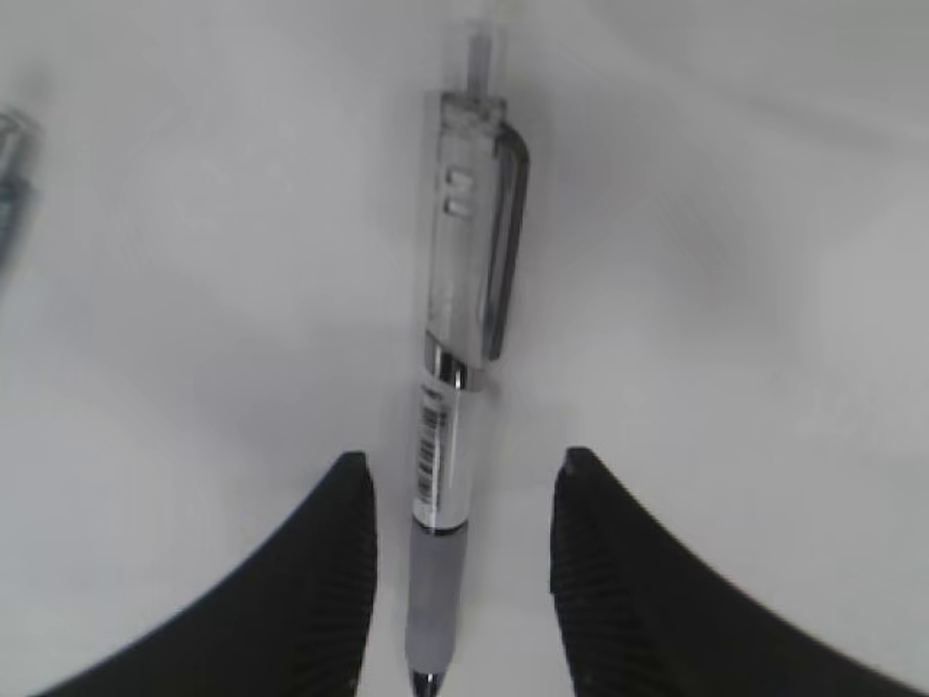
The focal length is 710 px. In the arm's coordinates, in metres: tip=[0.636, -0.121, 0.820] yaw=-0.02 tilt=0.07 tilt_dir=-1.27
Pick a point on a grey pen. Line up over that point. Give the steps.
Grey pen: at (482, 177)
Going straight down, the gripper lands at: (457, 421)
Offset right in the image: about 0.004 m
Offset up in the image: about 0.045 m
Image right, in the arm's axes = (cos(yaw), sin(yaw)) = (cos(-0.02), sin(-0.02)) = (1.000, -0.020)
Image up, in the arm's axes = (-sin(yaw), cos(yaw)) = (0.020, 1.000)
Move = offset right * image right + offset up * image up = 0.004 * (1.000, -0.020) + 0.045 * (0.020, 1.000) = (0.005, 0.045) m
Goal = tip + move = (0.636, -0.121) + (0.005, 0.045) = (0.641, -0.076) m
Length of the move = sqrt(0.005^2 + 0.045^2) = 0.045 m
Lined up before moving (within 0.02 m)? 0.045 >= 0.02, so no
